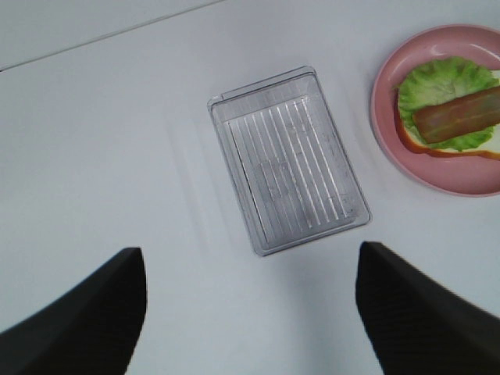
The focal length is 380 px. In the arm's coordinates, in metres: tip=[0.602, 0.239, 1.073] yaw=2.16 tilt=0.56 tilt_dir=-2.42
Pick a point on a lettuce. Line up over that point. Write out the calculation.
Lettuce: at (438, 81)
Spot straight below the gripper: (265, 251)
Offset right in the picture ≈ 0.201 m
Offset up in the picture ≈ 0.198 m
Picture right, in the arm's axes = (cos(yaw), sin(yaw)) = (cos(2.16), sin(2.16)) = (-0.556, 0.831)
Picture up, in the arm's axes = (-sin(yaw), cos(yaw)) = (-0.831, -0.556)
Move = offset right × picture right + offset up × picture up = 0.201 × (-0.556, 0.831) + 0.198 × (-0.831, -0.556) = (-0.276, 0.057) m
Target = tip + move = (0.602, 0.239) + (-0.276, 0.057) = (0.326, 0.296) m
Distance to move = √((-0.276)² + 0.057²) = 0.282 m
Lined up already (within 0.02 m)? 0.282 ≥ 0.02, so no
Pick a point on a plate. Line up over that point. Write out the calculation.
Plate: at (471, 176)
Spot straight below the gripper: (265, 251)
Offset right in the picture ≈ 0.237 m
Offset up in the picture ≈ 0.090 m
Picture right, in the arm's axes = (cos(yaw), sin(yaw)) = (cos(2.16), sin(2.16)) = (-0.556, 0.831)
Picture up, in the arm's axes = (-sin(yaw), cos(yaw)) = (-0.831, -0.556)
Move = offset right × picture right + offset up × picture up = 0.237 × (-0.556, 0.831) + 0.090 × (-0.831, -0.556) = (-0.207, 0.147) m
Target = tip + move = (0.602, 0.239) + (-0.207, 0.147) = (0.395, 0.386) m
Distance to move = √((-0.207)² + 0.147²) = 0.254 m
Lined up already (within 0.02 m)? 0.254 ≥ 0.02, so no
